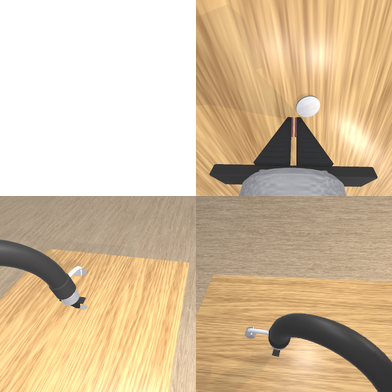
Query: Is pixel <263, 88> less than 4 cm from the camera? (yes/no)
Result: no
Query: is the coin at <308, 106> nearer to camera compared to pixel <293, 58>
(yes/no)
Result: no
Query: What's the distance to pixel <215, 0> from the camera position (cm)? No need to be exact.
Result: about 6 cm
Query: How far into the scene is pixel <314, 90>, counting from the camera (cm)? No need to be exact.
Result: about 10 cm
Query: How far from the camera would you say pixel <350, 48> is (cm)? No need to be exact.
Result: about 9 cm
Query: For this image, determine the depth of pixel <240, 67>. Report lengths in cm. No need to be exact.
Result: about 8 cm
